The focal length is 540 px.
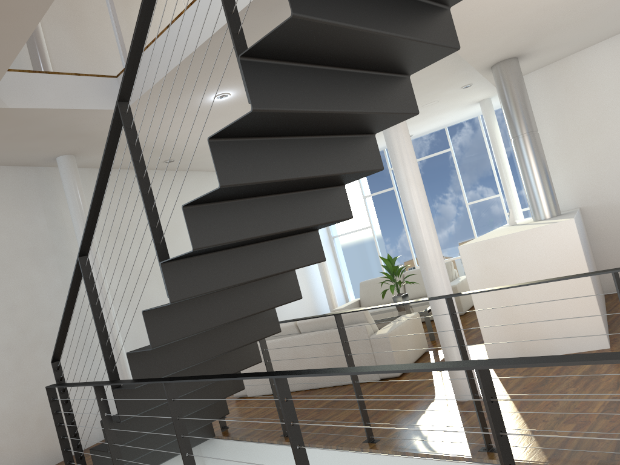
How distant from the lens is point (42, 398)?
4178mm

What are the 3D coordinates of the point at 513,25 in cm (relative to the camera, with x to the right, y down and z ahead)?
(137, -150, 363)

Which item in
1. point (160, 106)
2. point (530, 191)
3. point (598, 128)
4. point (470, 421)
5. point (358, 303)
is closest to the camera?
point (470, 421)

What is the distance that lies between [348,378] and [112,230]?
2681 mm

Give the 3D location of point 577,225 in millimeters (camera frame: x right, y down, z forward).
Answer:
(1761, -138, 3536)

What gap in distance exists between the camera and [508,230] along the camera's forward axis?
4077mm

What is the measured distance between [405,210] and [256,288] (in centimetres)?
105

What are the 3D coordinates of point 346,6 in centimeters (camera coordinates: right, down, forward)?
(11, -71, 160)

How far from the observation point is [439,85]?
18.1ft

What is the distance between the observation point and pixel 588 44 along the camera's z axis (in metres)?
4.64

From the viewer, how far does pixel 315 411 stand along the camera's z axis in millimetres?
3704

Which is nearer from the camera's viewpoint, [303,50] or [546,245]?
[303,50]

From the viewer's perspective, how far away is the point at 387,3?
1.77 m

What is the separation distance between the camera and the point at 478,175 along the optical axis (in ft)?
25.9

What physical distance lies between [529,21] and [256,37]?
6.16 ft

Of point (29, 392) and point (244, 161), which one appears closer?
point (244, 161)

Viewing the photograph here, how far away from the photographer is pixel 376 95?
2052 mm

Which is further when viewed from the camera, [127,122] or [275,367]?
[275,367]

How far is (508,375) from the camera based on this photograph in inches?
132

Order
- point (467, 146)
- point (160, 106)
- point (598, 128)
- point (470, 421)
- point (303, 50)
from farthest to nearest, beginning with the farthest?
point (467, 146)
point (598, 128)
point (160, 106)
point (470, 421)
point (303, 50)

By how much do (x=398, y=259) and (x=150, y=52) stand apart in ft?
19.2

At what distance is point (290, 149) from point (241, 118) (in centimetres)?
41

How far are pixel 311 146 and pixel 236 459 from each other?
2.43m
